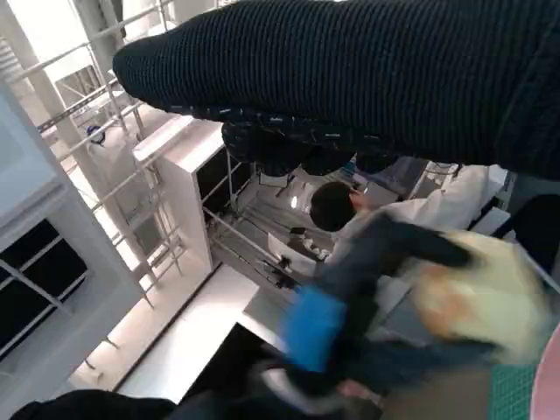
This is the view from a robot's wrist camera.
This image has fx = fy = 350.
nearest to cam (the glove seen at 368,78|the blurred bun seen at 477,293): glove
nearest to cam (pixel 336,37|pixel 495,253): pixel 336,37
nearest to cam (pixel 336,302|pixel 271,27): pixel 271,27
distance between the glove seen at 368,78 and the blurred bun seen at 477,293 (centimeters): 14.1
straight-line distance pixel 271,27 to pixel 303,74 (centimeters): 1.4
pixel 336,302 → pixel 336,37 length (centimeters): 13.7
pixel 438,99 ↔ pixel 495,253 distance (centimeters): 13.5
